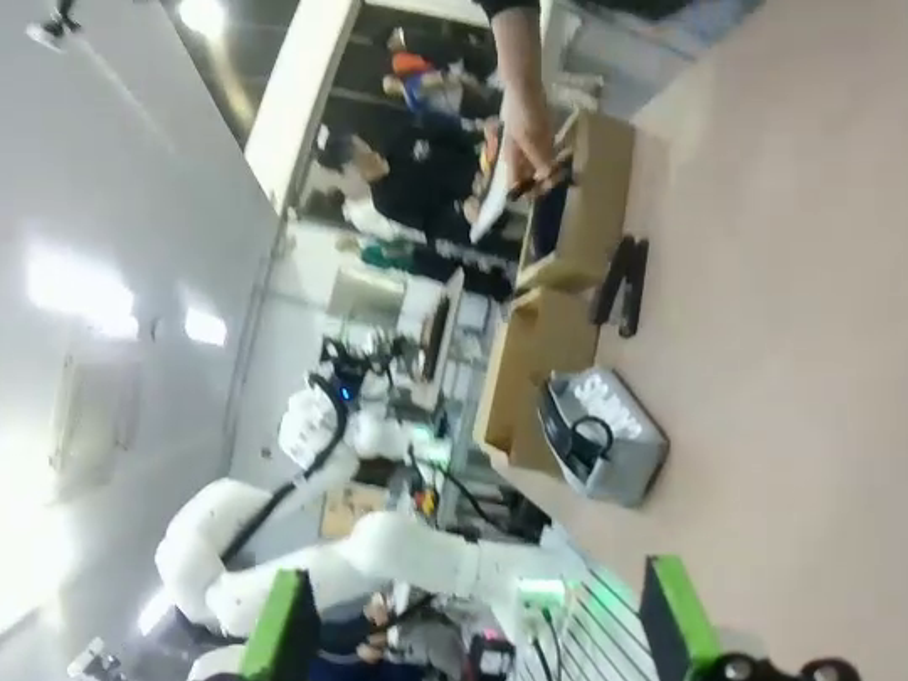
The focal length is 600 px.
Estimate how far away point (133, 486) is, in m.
3.494
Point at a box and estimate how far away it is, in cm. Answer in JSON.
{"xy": [547, 335], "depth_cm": 76.7}
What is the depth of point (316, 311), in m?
5.408
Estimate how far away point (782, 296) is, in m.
0.403
